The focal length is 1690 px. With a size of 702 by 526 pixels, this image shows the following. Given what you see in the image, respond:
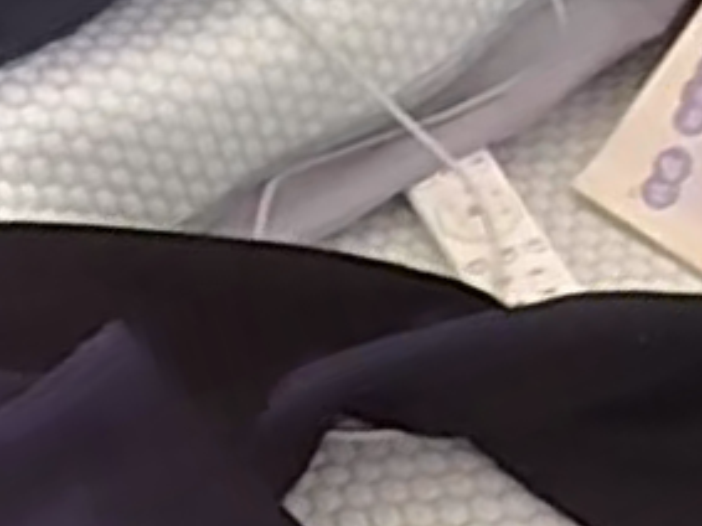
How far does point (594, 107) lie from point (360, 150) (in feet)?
0.351

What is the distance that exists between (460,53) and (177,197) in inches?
5.08

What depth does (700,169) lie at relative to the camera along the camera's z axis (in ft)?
2.135

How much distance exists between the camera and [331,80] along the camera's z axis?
640 millimetres

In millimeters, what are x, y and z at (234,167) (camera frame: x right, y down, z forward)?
(-44, -36, 640)

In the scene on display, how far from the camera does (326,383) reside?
526mm

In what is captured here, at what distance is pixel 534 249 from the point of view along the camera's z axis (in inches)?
24.47

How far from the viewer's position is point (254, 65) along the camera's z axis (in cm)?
62.0

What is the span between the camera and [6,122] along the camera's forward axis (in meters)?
0.583

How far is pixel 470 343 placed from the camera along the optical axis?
0.521 meters

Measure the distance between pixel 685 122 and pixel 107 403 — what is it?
0.905 ft

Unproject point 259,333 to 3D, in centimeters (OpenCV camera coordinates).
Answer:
(-3.2, 2.4, 58.7)

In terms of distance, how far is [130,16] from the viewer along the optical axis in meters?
0.623

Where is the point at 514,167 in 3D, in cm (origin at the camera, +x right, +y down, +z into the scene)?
(6.7, -3.9, 69.2)

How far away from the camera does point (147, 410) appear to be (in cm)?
49.5
